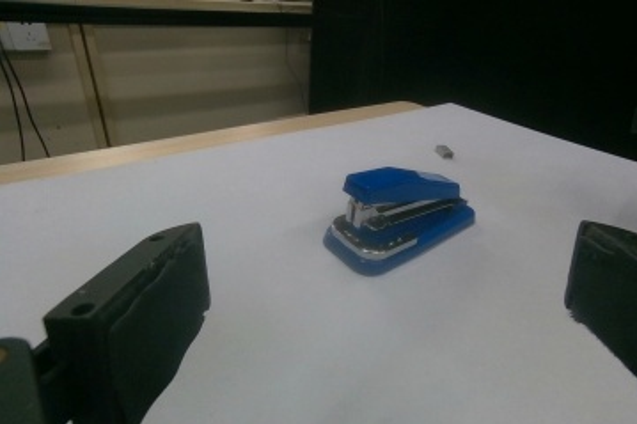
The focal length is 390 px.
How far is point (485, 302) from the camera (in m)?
0.252
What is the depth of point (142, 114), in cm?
140.8
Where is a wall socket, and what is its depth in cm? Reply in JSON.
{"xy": [23, 36], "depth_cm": 107.8}
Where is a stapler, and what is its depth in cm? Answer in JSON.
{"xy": [407, 208], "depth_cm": 29.2}
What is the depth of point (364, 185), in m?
0.251
